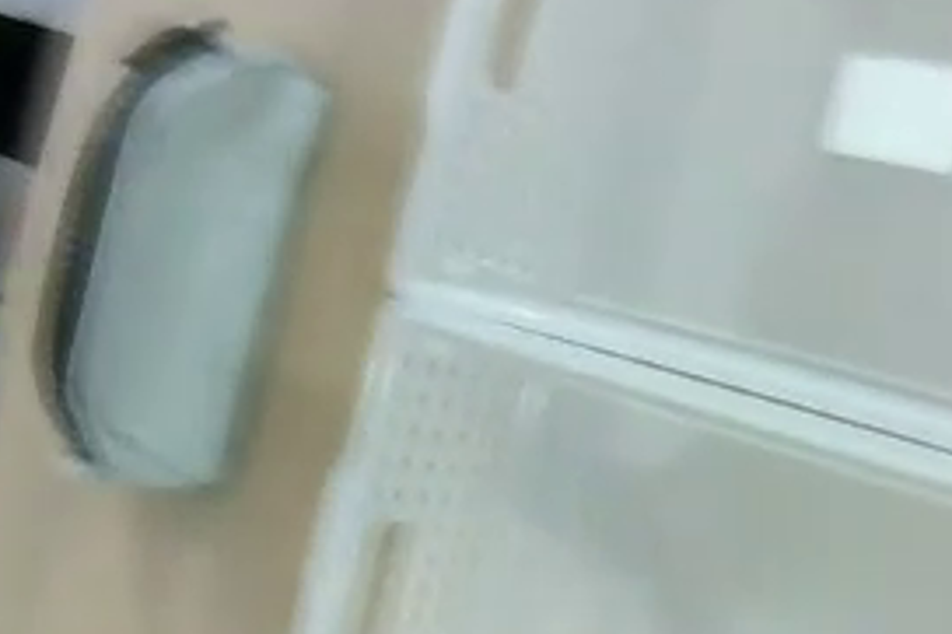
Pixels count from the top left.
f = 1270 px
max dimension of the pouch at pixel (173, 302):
210mm
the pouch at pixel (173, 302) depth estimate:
584mm
